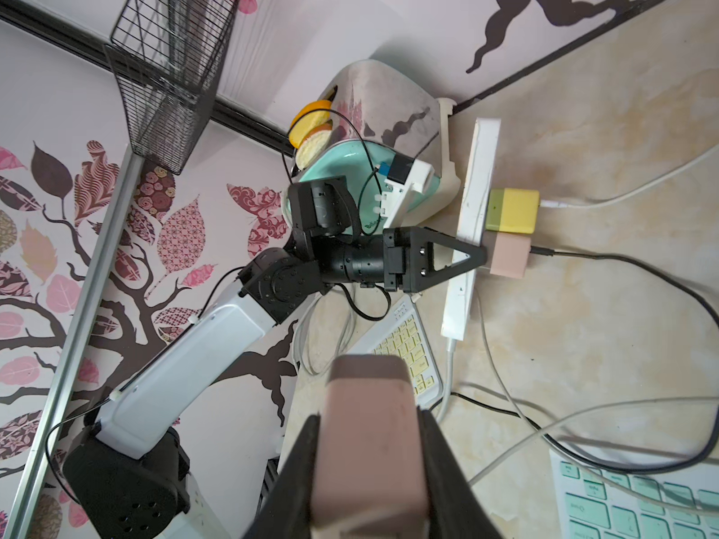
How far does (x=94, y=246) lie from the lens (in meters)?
0.601

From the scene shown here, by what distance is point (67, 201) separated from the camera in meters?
0.578

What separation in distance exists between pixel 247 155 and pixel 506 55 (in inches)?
23.24

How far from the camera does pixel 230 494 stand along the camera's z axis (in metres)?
0.745

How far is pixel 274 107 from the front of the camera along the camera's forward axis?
0.671 meters

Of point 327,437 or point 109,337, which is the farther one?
point 109,337

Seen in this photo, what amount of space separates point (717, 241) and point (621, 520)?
20.6 cm

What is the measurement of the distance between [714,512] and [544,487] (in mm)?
107

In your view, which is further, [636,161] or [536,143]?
[536,143]

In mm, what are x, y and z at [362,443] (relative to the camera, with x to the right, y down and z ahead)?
(1, 40, 77)

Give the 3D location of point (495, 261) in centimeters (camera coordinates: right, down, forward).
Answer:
(14.2, -0.9, 31.2)

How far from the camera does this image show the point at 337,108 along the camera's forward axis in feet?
1.344

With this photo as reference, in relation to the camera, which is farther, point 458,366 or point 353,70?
point 353,70

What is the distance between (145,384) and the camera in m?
0.308

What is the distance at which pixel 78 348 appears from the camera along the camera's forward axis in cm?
57.0

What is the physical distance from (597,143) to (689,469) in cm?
26.7

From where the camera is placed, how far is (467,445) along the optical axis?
34.5cm

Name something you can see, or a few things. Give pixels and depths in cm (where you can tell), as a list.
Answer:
- black cable (606, 255)
- white cable (554, 204)
- pink block (367, 444): 7.6 cm
